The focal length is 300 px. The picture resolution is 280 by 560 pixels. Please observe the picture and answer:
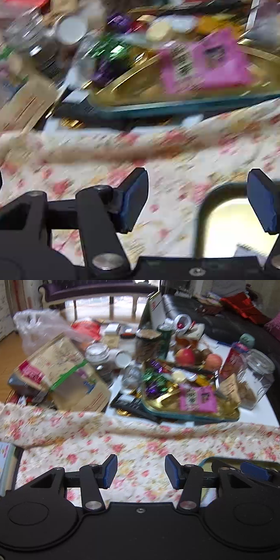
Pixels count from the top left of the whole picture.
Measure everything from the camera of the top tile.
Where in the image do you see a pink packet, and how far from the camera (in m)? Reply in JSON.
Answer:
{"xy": [207, 61], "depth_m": 0.348}

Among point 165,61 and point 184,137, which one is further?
point 165,61

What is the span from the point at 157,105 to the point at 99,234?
11.55 inches

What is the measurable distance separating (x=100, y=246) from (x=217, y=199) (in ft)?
0.808

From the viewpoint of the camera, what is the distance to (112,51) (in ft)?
1.265

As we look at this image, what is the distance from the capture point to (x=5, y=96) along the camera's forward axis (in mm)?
420

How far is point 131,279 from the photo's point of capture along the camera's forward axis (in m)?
0.057

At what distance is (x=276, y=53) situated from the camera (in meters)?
0.343

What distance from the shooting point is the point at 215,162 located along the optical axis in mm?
342

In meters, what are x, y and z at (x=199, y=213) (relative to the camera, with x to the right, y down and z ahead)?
(0.056, 0.072, 0.284)

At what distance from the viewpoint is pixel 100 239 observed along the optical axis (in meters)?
0.071

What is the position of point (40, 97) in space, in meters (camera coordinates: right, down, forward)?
(-0.154, -0.061, 0.447)

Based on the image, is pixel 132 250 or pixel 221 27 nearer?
pixel 132 250

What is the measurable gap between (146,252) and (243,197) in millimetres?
116

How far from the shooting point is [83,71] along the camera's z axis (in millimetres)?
477

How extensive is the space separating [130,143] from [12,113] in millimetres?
194

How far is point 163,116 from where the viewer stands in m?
0.384

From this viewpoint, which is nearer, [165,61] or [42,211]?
[42,211]
